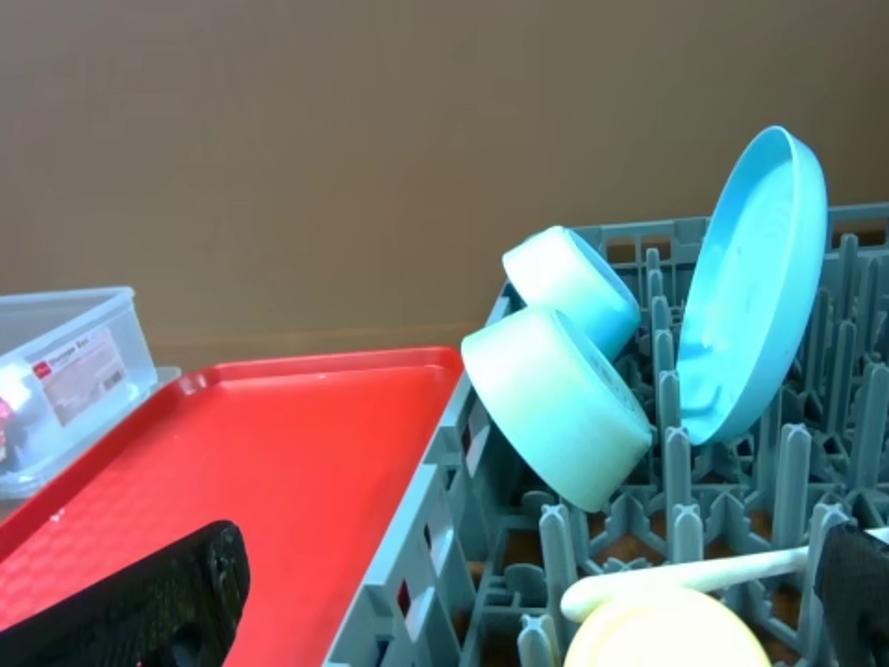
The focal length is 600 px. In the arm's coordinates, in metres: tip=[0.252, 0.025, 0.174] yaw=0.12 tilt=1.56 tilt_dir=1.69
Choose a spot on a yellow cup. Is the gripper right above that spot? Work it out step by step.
Yellow cup: at (663, 627)
Where the gripper would land: below the image
Offset right in the image ~ 0.028 m
Offset up in the image ~ 0.046 m
Image right, in the arm's axes = (cos(yaw), sin(yaw)) = (cos(0.12), sin(0.12)) = (0.993, 0.120)
Image up, in the arm's axes = (-sin(yaw), cos(yaw)) = (-0.120, 0.993)
Move = offset right * image right + offset up * image up = 0.028 * (0.993, 0.120) + 0.046 * (-0.120, 0.993) = (0.022, 0.049) m
New position = tip + move = (0.252, 0.025) + (0.022, 0.049) = (0.274, 0.074) m
Distance to move = sqrt(0.022**2 + 0.049**2) = 0.054 m
Lined up (within 0.02 m)? 0.054 >= 0.02, so no
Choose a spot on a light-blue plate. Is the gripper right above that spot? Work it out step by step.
Light-blue plate: at (767, 325)
Where the gripper would land: below the image
Offset right in the image ~ 0.103 m
Offset up in the image ~ 0.184 m
Image right, in the arm's axes = (cos(yaw), sin(yaw)) = (cos(0.12), sin(0.12)) = (0.993, 0.120)
Image up, in the arm's axes = (-sin(yaw), cos(yaw)) = (-0.120, 0.993)
Move = offset right * image right + offset up * image up = 0.103 * (0.993, 0.120) + 0.184 * (-0.120, 0.993) = (0.080, 0.195) m
New position = tip + move = (0.252, 0.025) + (0.080, 0.195) = (0.332, 0.220) m
Distance to move = sqrt(0.080**2 + 0.195**2) = 0.211 m
Lined up (within 0.02 m)? 0.211 >= 0.02, so no
